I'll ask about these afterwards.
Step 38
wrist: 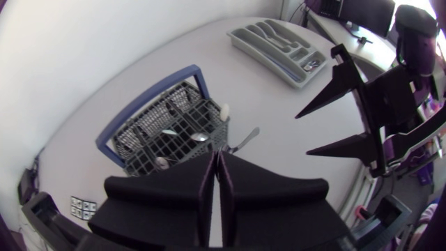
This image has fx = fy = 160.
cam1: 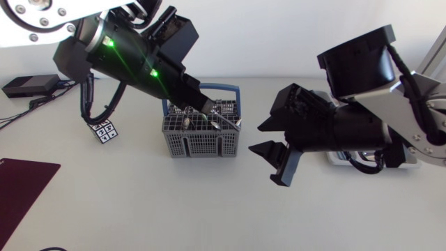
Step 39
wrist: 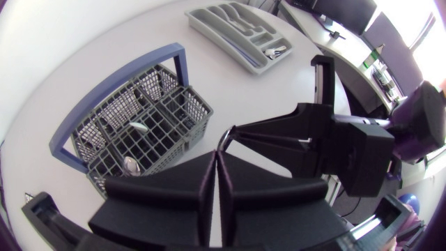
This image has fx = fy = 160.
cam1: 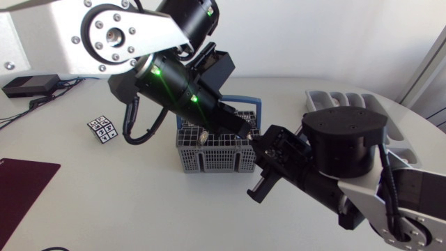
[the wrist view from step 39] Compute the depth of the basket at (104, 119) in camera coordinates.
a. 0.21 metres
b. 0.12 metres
a
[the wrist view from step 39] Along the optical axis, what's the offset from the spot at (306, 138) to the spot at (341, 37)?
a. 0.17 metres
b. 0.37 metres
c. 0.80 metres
c
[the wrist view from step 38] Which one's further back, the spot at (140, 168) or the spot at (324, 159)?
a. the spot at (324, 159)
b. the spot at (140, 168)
a
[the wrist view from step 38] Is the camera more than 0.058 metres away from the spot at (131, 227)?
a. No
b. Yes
a
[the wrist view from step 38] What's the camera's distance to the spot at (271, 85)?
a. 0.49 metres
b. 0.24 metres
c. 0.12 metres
a
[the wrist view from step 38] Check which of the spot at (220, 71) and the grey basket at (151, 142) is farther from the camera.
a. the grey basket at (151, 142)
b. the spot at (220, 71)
b
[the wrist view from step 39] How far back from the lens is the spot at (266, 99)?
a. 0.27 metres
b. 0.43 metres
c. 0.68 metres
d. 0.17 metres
b
